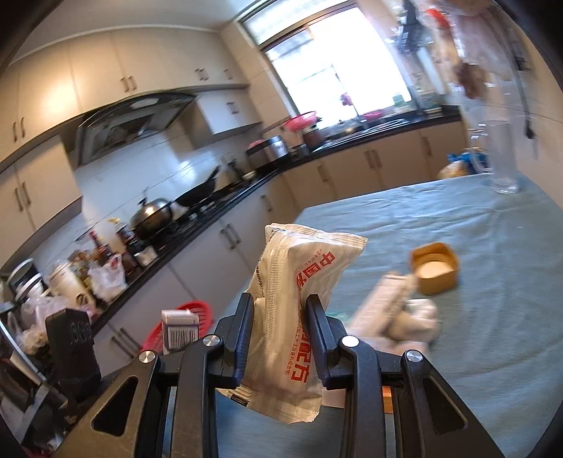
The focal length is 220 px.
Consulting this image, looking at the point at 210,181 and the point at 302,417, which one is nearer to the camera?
the point at 302,417

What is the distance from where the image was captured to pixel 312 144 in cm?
164.0

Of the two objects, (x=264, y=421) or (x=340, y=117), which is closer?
(x=264, y=421)

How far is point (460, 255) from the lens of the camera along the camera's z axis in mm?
234

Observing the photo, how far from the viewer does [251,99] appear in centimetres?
189.5

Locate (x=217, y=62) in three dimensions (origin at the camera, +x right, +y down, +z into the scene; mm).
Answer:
(-562, -1690, 1431)

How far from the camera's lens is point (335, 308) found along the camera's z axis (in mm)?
286

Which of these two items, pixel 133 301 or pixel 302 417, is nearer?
pixel 302 417

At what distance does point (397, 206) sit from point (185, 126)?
178.6 centimetres

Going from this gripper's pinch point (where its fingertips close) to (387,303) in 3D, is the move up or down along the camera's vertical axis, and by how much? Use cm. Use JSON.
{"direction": "down", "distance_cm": 2.0}

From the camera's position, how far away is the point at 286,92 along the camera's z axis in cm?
179.2

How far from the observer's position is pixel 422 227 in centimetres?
33.5

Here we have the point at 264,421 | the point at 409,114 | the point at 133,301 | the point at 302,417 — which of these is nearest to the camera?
the point at 302,417

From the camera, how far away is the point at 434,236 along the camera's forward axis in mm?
295

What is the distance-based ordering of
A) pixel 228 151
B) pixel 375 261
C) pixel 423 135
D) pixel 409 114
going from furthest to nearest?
1. pixel 228 151
2. pixel 409 114
3. pixel 423 135
4. pixel 375 261

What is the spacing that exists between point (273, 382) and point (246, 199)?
1.31 m

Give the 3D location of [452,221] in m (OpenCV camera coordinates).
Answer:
(0.319, -0.040, 0.297)

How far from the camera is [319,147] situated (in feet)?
5.48

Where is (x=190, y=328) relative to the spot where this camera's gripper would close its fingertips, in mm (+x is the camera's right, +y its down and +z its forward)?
(-91, 51, 67)

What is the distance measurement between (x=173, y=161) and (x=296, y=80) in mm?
1409

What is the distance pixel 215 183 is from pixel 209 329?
3.830ft

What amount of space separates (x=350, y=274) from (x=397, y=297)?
15.7cm

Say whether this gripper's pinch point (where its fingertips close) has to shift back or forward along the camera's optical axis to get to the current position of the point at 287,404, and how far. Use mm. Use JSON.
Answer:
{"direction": "back", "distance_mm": 42}

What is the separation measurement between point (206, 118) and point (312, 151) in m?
0.89

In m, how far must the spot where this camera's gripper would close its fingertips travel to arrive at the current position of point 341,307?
0.18

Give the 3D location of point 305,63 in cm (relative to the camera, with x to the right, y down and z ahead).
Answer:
(27.1, -173.8, 153.9)

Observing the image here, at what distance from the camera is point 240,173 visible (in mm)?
1842
